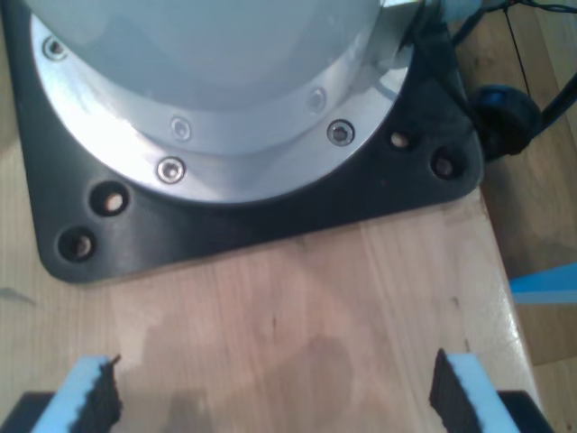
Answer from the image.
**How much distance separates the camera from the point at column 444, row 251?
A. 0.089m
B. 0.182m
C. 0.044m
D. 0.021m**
B

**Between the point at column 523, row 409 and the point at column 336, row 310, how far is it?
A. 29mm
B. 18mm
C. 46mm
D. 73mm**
D

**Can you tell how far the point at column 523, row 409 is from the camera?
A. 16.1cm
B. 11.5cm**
B

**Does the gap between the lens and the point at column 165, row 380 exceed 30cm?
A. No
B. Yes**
A

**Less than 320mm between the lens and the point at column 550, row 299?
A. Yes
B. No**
B

